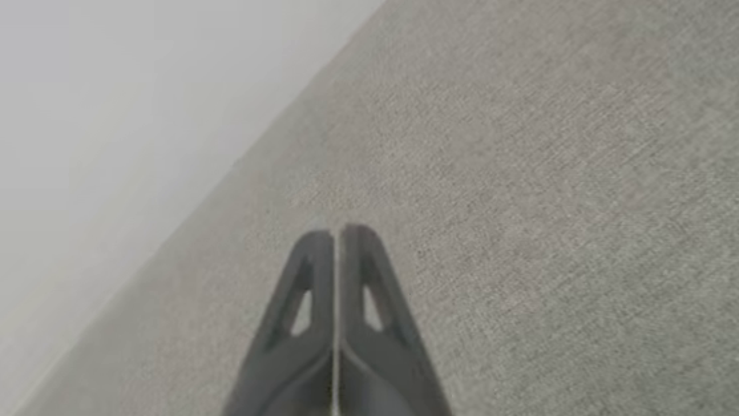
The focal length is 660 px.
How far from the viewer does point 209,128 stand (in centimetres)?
60.8

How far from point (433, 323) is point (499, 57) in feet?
0.36

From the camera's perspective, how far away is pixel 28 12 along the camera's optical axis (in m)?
0.50

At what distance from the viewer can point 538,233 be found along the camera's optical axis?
0.21 meters

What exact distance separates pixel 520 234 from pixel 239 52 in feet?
1.38

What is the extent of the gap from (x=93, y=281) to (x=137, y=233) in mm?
74

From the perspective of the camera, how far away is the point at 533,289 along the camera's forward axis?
199 millimetres

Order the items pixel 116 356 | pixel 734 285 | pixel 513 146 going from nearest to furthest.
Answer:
1. pixel 734 285
2. pixel 513 146
3. pixel 116 356

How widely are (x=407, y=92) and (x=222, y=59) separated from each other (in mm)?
316

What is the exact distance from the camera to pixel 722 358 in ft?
0.51

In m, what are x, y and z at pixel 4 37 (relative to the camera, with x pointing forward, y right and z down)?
(0.511, -0.302, -0.140)

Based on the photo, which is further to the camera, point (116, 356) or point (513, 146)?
point (116, 356)

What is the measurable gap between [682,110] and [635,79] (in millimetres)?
22

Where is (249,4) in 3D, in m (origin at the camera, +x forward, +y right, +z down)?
(0.545, -0.103, -0.174)

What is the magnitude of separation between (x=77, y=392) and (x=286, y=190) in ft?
0.82

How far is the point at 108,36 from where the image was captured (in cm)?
53.1

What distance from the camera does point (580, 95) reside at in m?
0.22

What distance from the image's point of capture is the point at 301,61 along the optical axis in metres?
0.58

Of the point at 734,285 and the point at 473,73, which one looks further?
the point at 473,73

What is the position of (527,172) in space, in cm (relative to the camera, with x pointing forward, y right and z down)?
(22.0, 5.2, -1.2)

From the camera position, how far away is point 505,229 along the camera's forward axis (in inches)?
8.51

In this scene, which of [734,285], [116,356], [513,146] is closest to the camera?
[734,285]
